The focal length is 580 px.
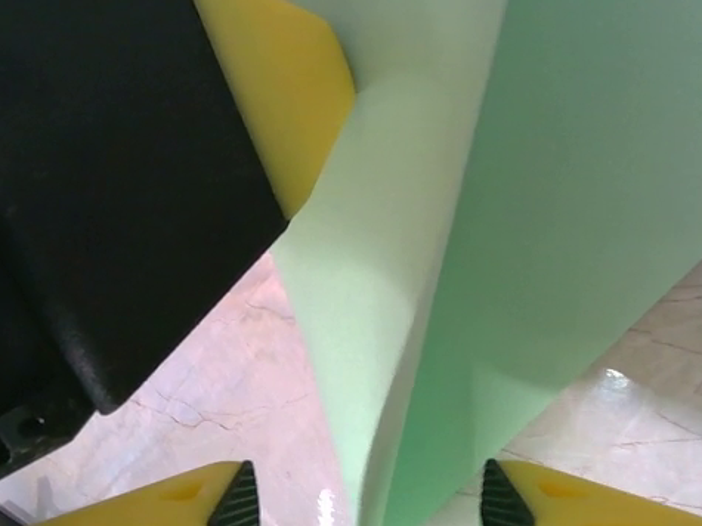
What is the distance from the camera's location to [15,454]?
79mm

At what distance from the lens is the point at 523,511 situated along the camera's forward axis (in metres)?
0.07

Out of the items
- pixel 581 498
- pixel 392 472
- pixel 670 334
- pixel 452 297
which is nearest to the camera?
pixel 581 498

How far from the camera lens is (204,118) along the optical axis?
0.08 m

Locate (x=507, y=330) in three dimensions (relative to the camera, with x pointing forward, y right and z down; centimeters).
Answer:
(11.1, 3.0, 1.3)

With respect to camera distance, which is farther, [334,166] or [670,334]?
[334,166]

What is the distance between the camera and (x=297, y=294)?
143mm

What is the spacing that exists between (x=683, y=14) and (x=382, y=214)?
0.202ft

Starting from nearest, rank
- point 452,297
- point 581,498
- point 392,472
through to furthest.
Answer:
point 581,498 < point 452,297 < point 392,472

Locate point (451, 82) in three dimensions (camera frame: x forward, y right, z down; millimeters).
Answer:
(99, 17, -31)

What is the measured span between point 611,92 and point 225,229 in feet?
0.19

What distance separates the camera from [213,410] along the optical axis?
18.9cm

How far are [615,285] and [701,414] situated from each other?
0.03 metres

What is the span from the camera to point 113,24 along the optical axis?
71mm

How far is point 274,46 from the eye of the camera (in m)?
0.08

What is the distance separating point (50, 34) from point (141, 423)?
0.615 feet

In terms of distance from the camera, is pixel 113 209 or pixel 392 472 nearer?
pixel 113 209

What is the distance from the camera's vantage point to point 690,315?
0.09 m

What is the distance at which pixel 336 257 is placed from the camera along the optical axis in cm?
13.1

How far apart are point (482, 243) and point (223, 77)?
0.06 metres

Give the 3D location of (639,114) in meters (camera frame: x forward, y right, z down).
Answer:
(0.083, 0.042, -0.022)

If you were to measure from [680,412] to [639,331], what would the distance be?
0.02 meters
